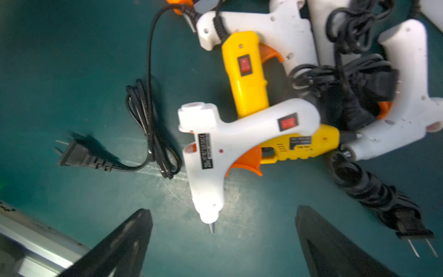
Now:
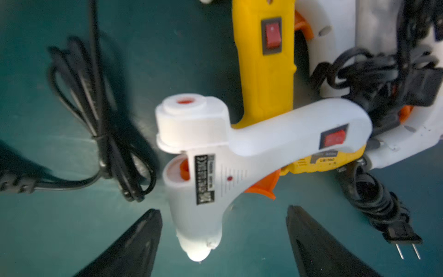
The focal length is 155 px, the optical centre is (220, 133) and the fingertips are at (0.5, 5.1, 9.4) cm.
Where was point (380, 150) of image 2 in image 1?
[361, 142]
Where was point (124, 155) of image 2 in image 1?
[162, 148]
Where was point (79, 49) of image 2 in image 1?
[141, 85]
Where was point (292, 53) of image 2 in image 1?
[261, 73]
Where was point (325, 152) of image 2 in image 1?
[298, 138]
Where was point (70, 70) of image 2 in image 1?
[136, 96]
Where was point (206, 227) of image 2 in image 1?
[210, 189]
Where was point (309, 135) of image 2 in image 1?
[269, 121]
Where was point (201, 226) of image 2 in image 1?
[207, 188]
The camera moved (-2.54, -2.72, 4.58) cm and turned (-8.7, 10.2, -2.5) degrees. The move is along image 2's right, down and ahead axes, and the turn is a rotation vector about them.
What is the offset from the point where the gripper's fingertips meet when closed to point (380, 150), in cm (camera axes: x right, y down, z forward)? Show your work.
Match in image 1: (361, 142)
Lens distortion: small
Corrected for the turn = (361, 142) rotated by (8.7, -10.2, 2.5) degrees = (317, 124)
Disparity in x = 317 − 380 = -63 px
Pixels from centre = 317 − 220 = 97 px
Depth = (focal length × move right − pixels from centre × move ahead) / disparity = (155 × (-2.54) − 97 × 4.58) / (-63) = (-393.7 − 444.26) / (-63) = -837.96 / (-63) = 13.3 cm
Right of the camera = (x − centre x) × depth / focal length = (380 − 220) × 13.3 / 155 = 13.7 cm
Down from the camera = (y − centre y) × depth / focal length = (150 − 133) × 13.3 / 155 = 1.5 cm
From the fingertips = (right, down, depth) − fingertips = (13.7, 1.5, 13.3) − (0.5, 5.1, 9.4) = (13.2, -3.6, 3.9) cm
If I closed now, would that point be between the fingertips? no
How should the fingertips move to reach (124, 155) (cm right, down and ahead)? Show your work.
Match in image 1: (162, 148)
Lens distortion: small
Corrected for the turn = (162, 148) rotated by (8.7, -10.2, 2.5) degrees = (128, 121)
Disparity in y = 121 − 155 = -34 px
Pixels from centre = 121 − 133 = -12 px
Depth = (focal length × move down − pixels from centre × move ahead) / disparity = (155 × (-2.72) − (-12) × 4.58) / (-34) = (-421.6 − (-54.96)) / (-34) = -366.64 / (-34) = 10.8 cm
Right of the camera = (x − centre x) × depth / focal length = (124 − 220) × 10.8 / 155 = -6.7 cm
Down from the camera = (y − centre y) × depth / focal length = (155 − 133) × 10.8 / 155 = 1.5 cm
From the fingertips = (right, down, depth) − fingertips = (-6.7, 1.5, 10.8) − (0.5, 5.1, 9.4) = (-7.2, -3.6, 1.4) cm
If I closed now, would that point be between the fingertips? no
